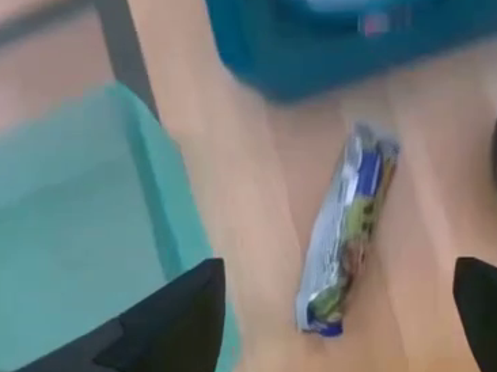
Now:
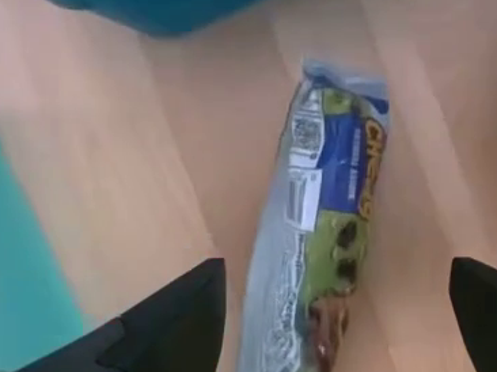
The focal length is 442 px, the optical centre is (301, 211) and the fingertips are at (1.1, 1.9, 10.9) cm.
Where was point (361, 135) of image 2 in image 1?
[380, 160]
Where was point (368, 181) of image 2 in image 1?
[383, 185]
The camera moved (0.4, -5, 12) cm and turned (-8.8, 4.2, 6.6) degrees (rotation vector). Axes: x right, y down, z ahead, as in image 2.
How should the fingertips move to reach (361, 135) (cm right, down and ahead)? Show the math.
Match in image 1: (380, 160)
Lens distortion: small
Without the rotation = (380, 160) rotated by (8.8, -4.2, -6.6) degrees = (338, 83)
Parallax in y = 83 - 135 = -52 px
Pixels from centre = 83 - 211 = -128 px
Depth = (focal length × move down - pixels from centre × move ahead) / parallax = (442 × (-5) - (-128) × 12) / (-52) = (-2210 - (-1536)) / (-52) = -674 / (-52) = 13.0 cm
Right of the camera = (x - centre x) × depth / focal length = (361 - 301) × 13.0 / 442 = 1.8 cm
Down from the camera = (y - centre y) × depth / focal length = (135 - 211) × 13.0 / 442 = -2.2 cm
Offset = (right, down, depth) - fingertips = (1.8, -2.2, 13.0) - (1.1, 1.9, 10.9) = (0.7, -4.1, 2.1) cm
Between the fingers? no
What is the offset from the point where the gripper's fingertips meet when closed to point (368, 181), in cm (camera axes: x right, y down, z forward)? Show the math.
Match in image 1: (383, 185)
Lens distortion: small
Without the rotation = (383, 185) rotated by (8.8, -4.2, -6.6) degrees = (344, 109)
Parallax in y = 109 - 181 = -72 px
Pixels from centre = 109 - 211 = -102 px
Depth = (focal length × move down - pixels from centre × move ahead) / parallax = (442 × (-5) - (-102) × 12) / (-72) = (-2210 - (-1224)) / (-72) = -986 / (-72) = 13.7 cm
Right of the camera = (x - centre x) × depth / focal length = (368 - 301) × 13.7 / 442 = 2.1 cm
Down from the camera = (y - centre y) × depth / focal length = (181 - 211) × 13.7 / 442 = -0.9 cm
Offset = (right, down, depth) - fingertips = (2.1, -0.9, 13.7) - (1.1, 1.9, 10.9) = (1.0, -2.8, 2.8) cm
Between the fingers? no
